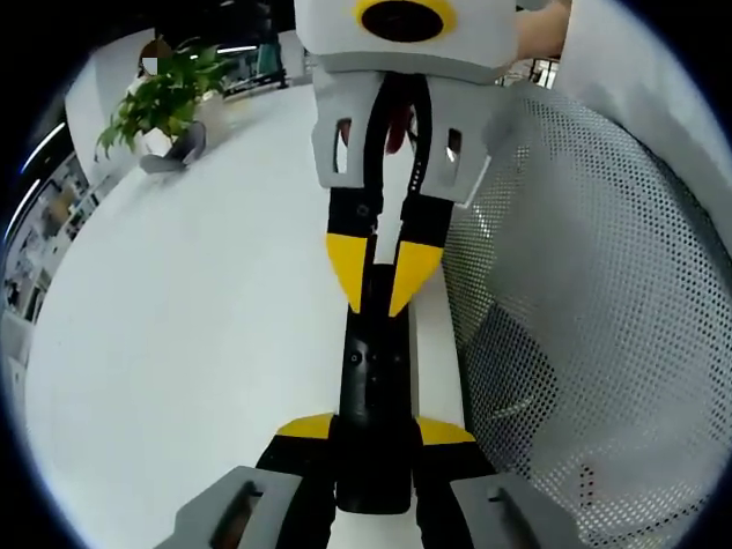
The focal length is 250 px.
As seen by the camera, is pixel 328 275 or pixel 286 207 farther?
pixel 286 207

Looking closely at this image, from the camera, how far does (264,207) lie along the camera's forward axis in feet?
0.800

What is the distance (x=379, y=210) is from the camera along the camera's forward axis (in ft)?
0.366

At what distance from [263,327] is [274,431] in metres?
0.071

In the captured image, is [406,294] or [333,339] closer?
[406,294]

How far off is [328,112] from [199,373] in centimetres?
17.9

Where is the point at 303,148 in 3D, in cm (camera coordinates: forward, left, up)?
(34.2, 10.0, 20.0)

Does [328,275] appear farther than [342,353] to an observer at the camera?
Yes

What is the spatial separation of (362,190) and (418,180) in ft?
0.083

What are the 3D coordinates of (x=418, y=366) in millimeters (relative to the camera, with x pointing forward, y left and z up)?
(136, -31, -55)

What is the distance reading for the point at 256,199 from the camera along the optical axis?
0.257m

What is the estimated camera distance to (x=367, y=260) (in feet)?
0.394

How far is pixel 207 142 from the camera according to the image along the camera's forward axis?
415mm

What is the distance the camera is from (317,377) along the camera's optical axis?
134mm

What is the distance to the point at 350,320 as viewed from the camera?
0.143 m

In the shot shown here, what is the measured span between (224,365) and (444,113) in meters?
0.191

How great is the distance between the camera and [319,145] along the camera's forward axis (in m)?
0.101
